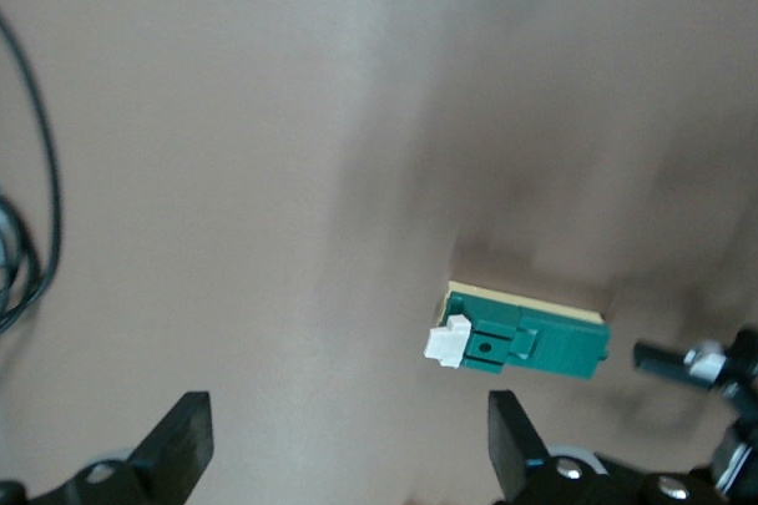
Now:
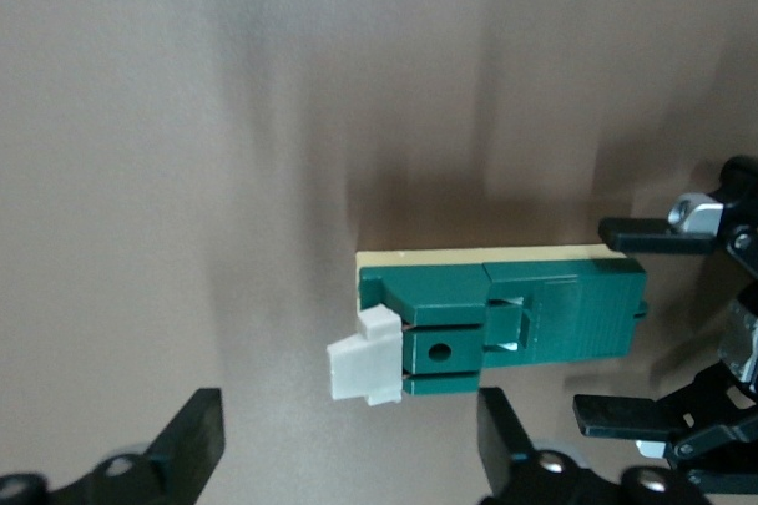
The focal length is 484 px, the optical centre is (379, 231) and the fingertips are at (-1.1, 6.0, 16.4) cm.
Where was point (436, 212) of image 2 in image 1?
[500, 270]
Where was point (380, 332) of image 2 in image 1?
[458, 329]
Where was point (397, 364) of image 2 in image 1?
[462, 348]
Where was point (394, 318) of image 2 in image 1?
[467, 324]
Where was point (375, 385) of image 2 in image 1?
[447, 356]
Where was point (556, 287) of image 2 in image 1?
[557, 329]
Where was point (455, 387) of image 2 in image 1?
[488, 368]
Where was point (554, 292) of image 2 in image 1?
[554, 332]
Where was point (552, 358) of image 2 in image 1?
[545, 369]
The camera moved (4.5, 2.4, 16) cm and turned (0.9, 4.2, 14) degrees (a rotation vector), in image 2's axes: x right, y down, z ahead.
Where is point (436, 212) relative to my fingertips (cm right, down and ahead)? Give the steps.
Same point in image 1: (500, 270)
Lens distortion: small
Without the rotation = (500, 270) rotated by (-0.9, -4.2, -14) degrees = (470, 251)
Parallax in y = 251 - 212 = 39 px
Pixels from centre = 251 - 231 = 20 px
Depth = (focal length · move down - pixels from centre · move ahead) / parallax = (484 · 2.4 - 20 · 16) / 39 = (1161.6 - 320) / 39 = 841.6 / 39 = 21.6 cm
Right of the camera = (x - centre x) · depth / focal length = (436 - 379) · 21.6 / 484 = 2.5 cm
Down from the camera = (y - centre y) · depth / focal length = (212 - 231) · 21.6 / 484 = -0.8 cm
Offset = (right, down, depth) - fingertips = (2.5, -0.8, 21.6) - (-1.1, 6.0, 16.4) = (3.6, -6.8, 5.2) cm
Would the fingertips close on that exact spot? no
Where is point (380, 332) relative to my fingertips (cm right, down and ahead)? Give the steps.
Same point in image 1: (458, 329)
Lens distortion: small
Without the rotation = (458, 329) rotated by (-0.9, -4.2, -14) degrees = (444, 318)
Parallax in x = 444 - 380 = 64 px
Pixels from centre = 444 - 379 = 65 px
Depth = (focal length · move right - pixels from centre · move ahead) / parallax = (484 · 4.5 - 65 · 16) / 64 = (2178 - 1040) / 64 = 1138 / 64 = 17.8 cm
Right of the camera = (x - centre x) · depth / focal length = (380 - 379) · 17.8 / 484 = 0.0 cm
Down from the camera = (y - centre y) · depth / focal length = (332 - 231) · 17.8 / 484 = 3.7 cm
Offset = (right, down, depth) - fingertips = (0.0, 3.7, 17.8) - (-1.1, 6.0, 16.4) = (1.1, -2.3, 1.4) cm
Would the fingertips close on that exact spot? no
